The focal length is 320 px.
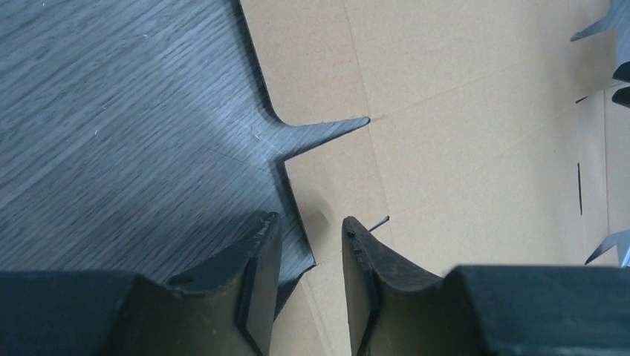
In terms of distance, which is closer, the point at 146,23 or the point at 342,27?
the point at 146,23

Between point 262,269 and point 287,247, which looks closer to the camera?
point 262,269

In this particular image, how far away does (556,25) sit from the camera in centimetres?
27.1

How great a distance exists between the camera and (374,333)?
0.203ft

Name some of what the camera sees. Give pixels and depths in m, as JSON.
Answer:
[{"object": "notch", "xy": [319, 130], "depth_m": 0.160}]

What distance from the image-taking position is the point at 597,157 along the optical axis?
0.344 meters

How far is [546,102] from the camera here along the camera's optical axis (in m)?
0.274

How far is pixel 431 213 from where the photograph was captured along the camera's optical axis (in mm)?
209

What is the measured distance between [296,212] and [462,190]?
0.131 meters

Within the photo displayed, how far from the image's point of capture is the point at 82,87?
108mm

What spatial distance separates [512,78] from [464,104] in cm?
6.4

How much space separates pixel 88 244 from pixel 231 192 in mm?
54

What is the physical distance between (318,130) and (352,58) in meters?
0.042

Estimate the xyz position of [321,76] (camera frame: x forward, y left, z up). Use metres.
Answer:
(0.154, -0.003, 0.050)

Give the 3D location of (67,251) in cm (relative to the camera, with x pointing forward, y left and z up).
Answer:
(11.0, 8.6, -2.5)

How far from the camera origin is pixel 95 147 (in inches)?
4.38

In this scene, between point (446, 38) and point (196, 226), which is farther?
point (446, 38)

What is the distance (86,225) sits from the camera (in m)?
0.112
